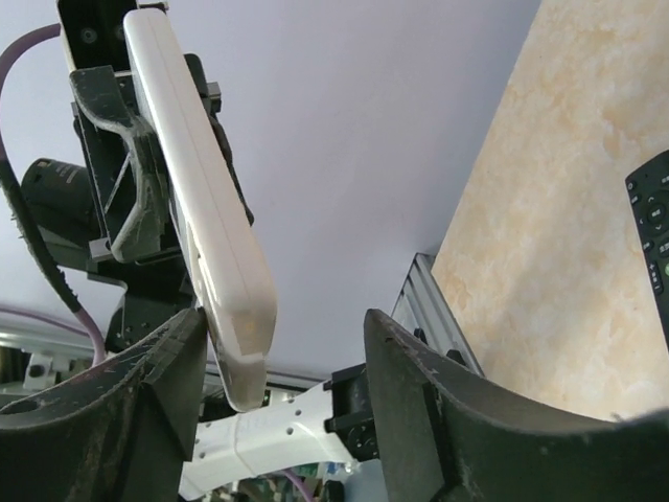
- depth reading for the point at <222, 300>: 11.1 cm.
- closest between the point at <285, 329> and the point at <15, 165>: The point at <15, 165>.
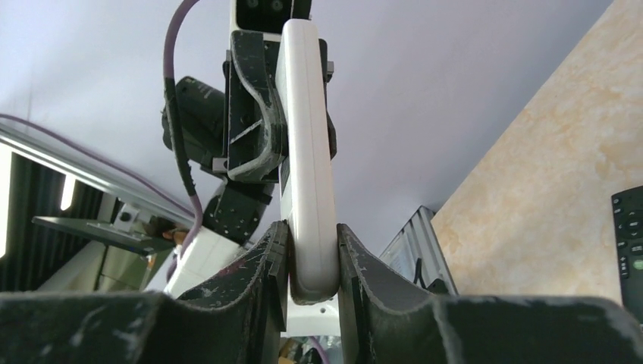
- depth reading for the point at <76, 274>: 411.5 cm.
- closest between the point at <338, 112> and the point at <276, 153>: The point at <276, 153>.
